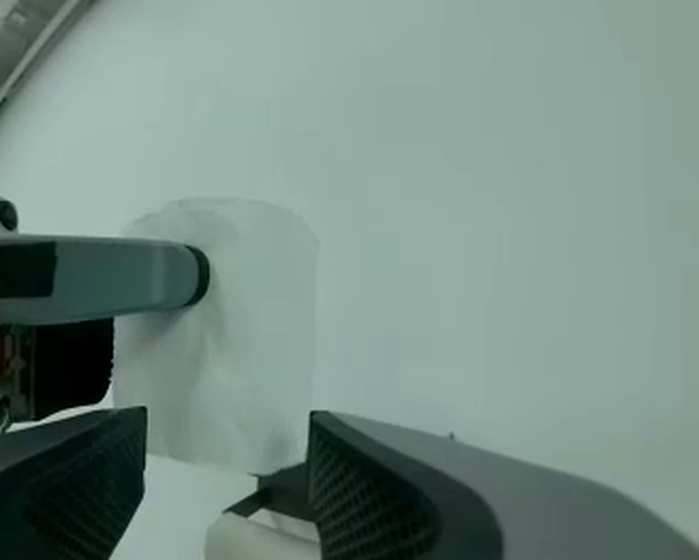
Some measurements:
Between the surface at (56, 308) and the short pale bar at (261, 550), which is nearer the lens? the surface at (56, 308)
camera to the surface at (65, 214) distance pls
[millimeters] 472 mm
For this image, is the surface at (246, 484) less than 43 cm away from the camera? yes
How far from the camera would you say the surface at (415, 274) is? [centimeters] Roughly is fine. 25 cm
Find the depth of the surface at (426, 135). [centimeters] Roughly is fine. 27 cm
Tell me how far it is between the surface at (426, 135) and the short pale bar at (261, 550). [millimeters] 330 mm
